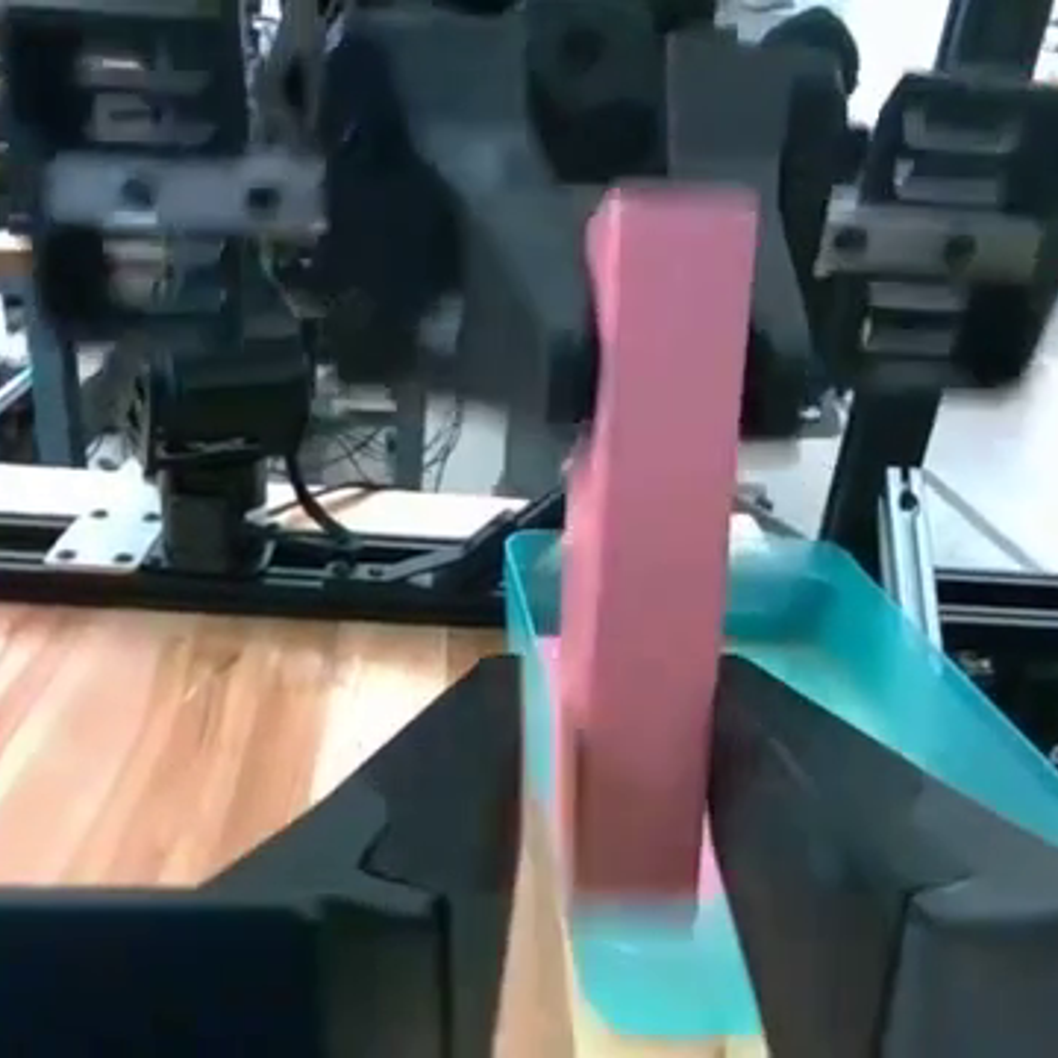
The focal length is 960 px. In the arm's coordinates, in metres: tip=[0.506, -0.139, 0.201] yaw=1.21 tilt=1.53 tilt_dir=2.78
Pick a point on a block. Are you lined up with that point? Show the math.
Block: pixel (645, 794)
Where the gripper would land if lowered vertically: (620, 704)
Gap right in the picture ≈ 0.002 m
Gap up in the picture ≈ -0.015 m
Picture right, in the arm's axes = (cos(yaw), sin(yaw)) = (cos(1.21), sin(1.21)) = (0.353, 0.936)
Picture up, in the arm's axes = (-sin(yaw), cos(yaw)) = (-0.936, 0.353)
Move = gap right · picture right + gap up · picture up = 0.002 · (0.353, 0.936) + (-0.015) · (-0.936, 0.353) = (0.015, -0.003) m
Goal = tip + move = (0.506, -0.139) + (0.015, -0.003) = (0.521, -0.142) m
Length of the move = √(0.015² + (-0.003)²) = 0.015 m
Lined up (within 0.02 m)? 0.015 < 0.02, so yes
